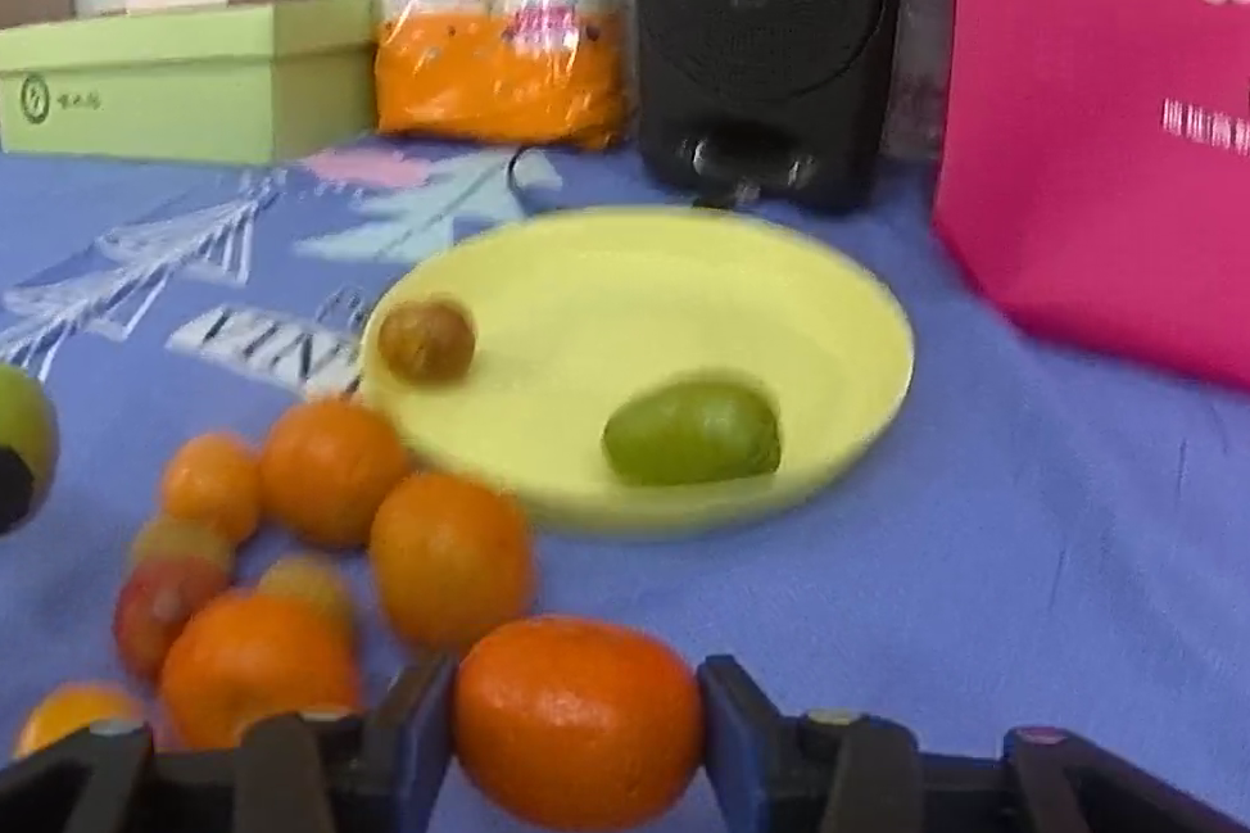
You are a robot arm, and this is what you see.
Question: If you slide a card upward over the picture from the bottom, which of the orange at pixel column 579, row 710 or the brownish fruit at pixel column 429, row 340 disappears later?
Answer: The brownish fruit.

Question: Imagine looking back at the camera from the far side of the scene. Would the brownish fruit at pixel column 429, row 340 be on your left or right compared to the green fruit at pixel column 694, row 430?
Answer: Right.

